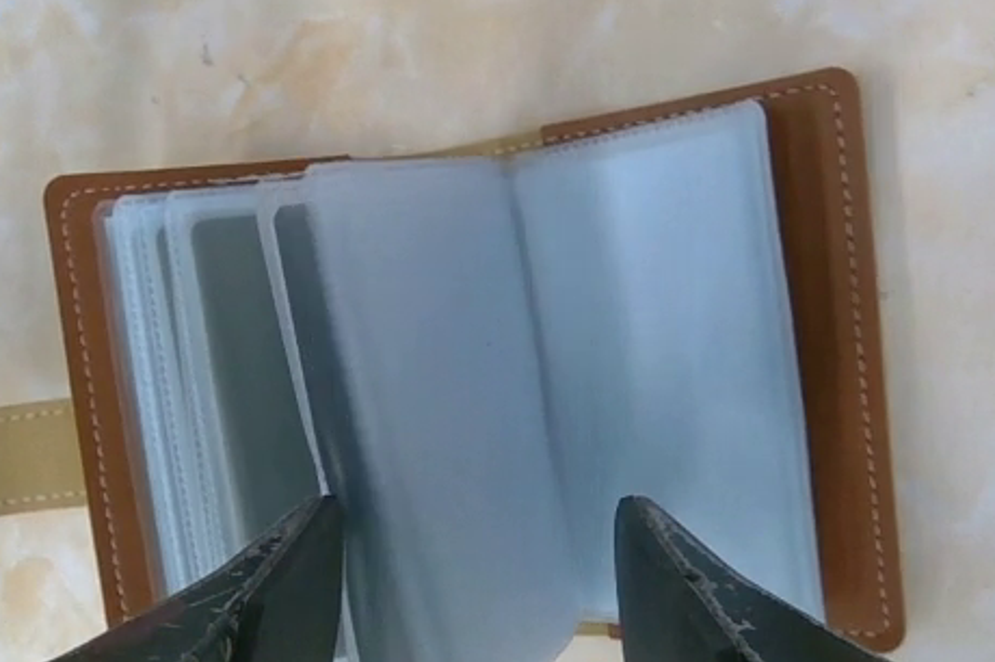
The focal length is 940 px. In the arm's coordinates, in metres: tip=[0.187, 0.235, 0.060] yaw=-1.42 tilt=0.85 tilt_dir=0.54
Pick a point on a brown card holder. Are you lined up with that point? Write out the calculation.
Brown card holder: pixel (812, 100)
Going straight down, the gripper lands at: (540, 484)
Gap right in the image ≈ 0.044 m
Gap up in the image ≈ 0.069 m
Image right, in the arm's axes = (cos(yaw), sin(yaw)) = (cos(-1.42), sin(-1.42)) = (0.150, -0.989)
Image up, in the arm's axes = (-sin(yaw), cos(yaw)) = (0.989, 0.150)
Move = gap right · image right + gap up · image up = 0.044 · (0.150, -0.989) + 0.069 · (0.989, 0.150) = (0.075, -0.033) m
New position = tip + move = (0.187, 0.235) + (0.075, -0.033) = (0.262, 0.202) m
Length of the move = √(0.075² + (-0.033)²) = 0.082 m
Lined up (within 0.02 m)? 0.082 ≥ 0.02, so no
